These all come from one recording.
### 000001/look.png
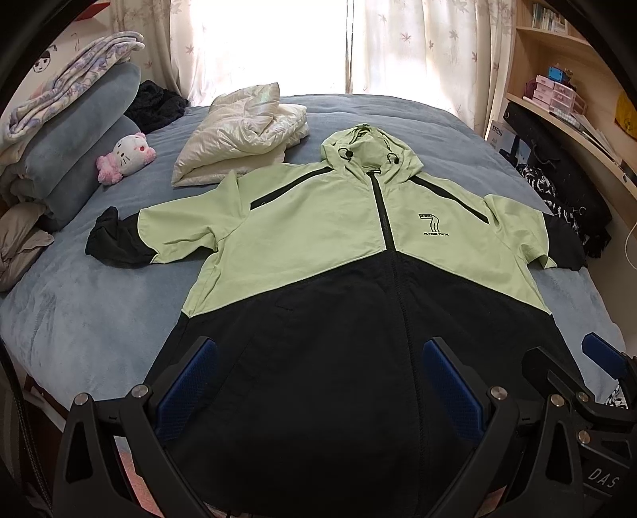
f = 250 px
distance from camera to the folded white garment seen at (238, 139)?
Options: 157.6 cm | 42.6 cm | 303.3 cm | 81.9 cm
42.6 cm
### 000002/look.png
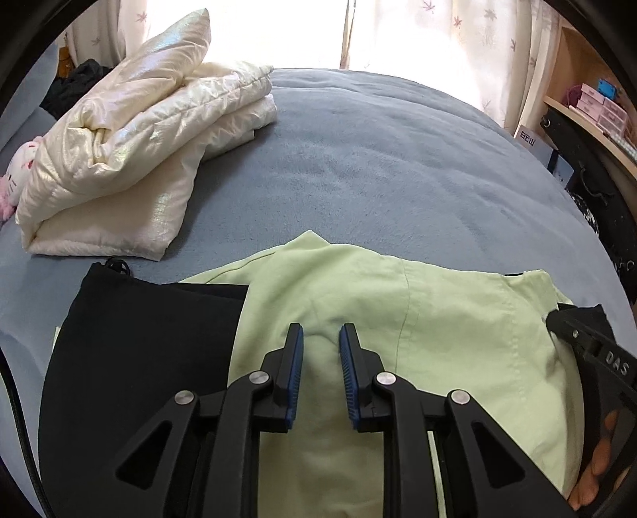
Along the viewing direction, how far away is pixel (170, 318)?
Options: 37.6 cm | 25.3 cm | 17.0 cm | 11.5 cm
11.5 cm
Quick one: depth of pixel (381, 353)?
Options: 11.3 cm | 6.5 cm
11.3 cm
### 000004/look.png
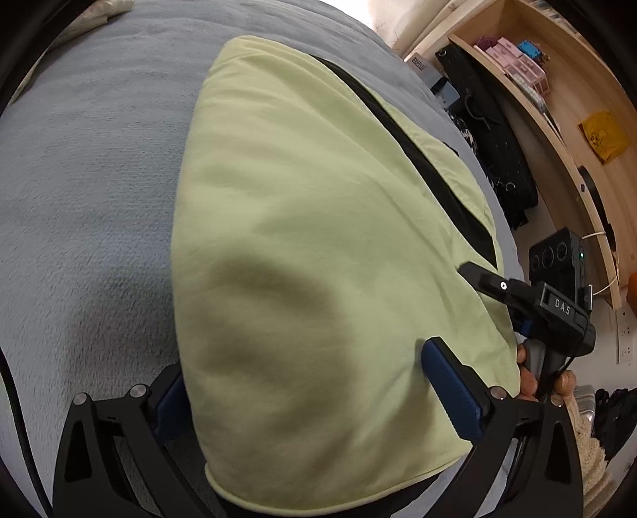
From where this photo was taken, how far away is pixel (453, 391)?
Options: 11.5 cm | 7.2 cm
7.2 cm
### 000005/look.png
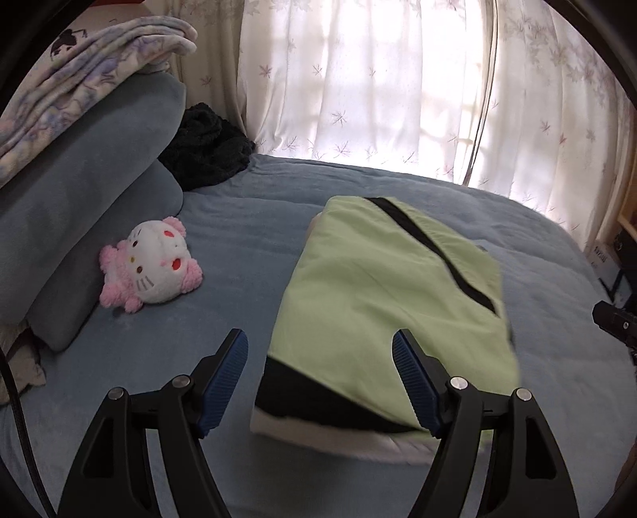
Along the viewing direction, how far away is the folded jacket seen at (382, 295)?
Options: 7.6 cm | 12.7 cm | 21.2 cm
21.2 cm
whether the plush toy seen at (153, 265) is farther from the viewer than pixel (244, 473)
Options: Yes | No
Yes
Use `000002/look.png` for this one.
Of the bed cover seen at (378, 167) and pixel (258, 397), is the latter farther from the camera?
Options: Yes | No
No
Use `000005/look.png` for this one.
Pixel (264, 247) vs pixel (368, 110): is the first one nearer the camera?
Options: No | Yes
Yes
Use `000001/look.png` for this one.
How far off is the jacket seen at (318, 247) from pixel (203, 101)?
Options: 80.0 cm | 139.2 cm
139.2 cm
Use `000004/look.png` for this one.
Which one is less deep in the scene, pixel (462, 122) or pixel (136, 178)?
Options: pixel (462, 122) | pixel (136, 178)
pixel (136, 178)
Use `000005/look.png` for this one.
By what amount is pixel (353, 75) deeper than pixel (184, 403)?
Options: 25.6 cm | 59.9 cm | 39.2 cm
59.9 cm
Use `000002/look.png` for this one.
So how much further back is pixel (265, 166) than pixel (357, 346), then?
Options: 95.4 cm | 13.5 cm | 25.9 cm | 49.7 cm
13.5 cm
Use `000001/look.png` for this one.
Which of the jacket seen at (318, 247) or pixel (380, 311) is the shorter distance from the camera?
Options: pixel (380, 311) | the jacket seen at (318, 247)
pixel (380, 311)
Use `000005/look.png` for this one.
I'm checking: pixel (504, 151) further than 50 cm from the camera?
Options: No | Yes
Yes
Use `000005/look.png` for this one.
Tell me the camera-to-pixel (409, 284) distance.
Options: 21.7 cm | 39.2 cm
21.7 cm
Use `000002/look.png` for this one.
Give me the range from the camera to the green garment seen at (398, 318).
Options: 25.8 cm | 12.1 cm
12.1 cm
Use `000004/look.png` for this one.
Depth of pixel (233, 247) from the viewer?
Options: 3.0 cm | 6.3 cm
6.3 cm
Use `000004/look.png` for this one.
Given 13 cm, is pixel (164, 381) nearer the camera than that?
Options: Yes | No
Yes
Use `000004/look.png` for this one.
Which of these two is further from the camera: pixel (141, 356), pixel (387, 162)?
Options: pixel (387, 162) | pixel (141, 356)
pixel (387, 162)
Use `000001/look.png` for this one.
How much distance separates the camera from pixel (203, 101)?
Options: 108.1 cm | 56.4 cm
108.1 cm
